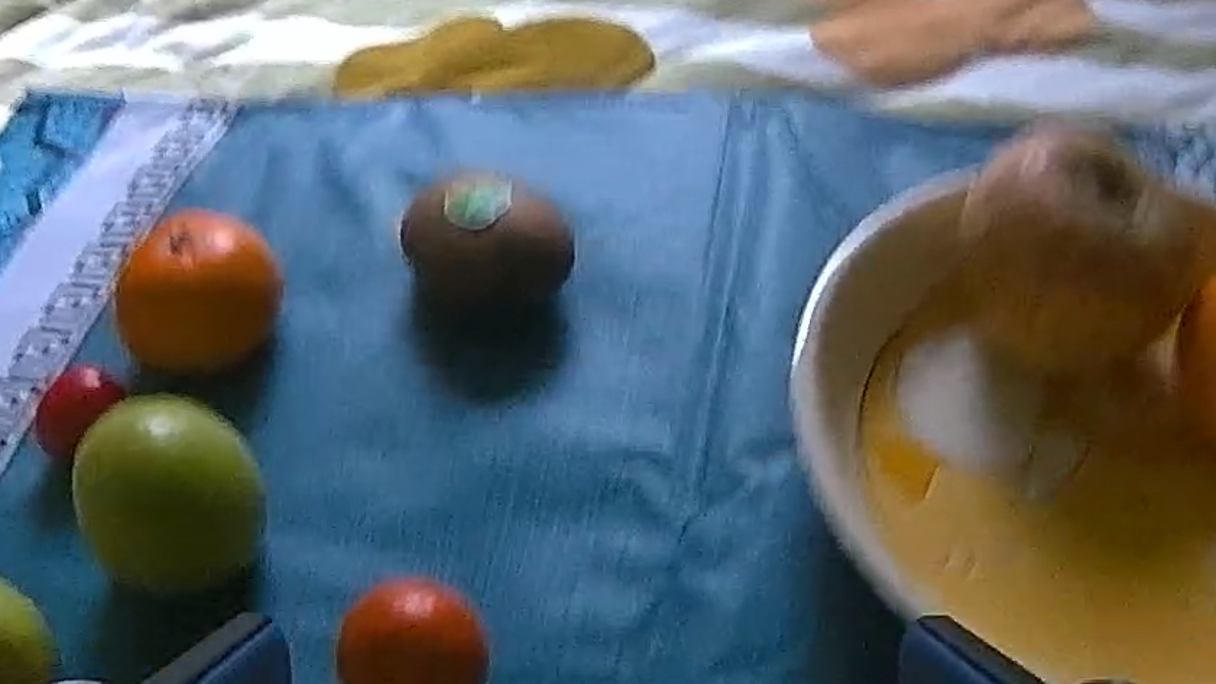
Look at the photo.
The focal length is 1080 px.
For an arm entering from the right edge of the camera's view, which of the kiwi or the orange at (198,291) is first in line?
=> the kiwi
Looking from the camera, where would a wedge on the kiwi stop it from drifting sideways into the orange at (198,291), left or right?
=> left
